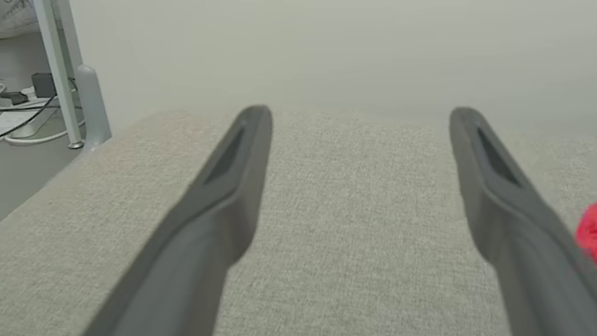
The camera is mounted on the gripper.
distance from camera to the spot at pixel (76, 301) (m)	0.30
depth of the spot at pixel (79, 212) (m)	0.37
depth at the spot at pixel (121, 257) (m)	0.32
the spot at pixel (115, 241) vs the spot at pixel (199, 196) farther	spot at pixel (115, 241)
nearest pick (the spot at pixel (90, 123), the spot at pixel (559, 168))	spot at pixel (559, 168)
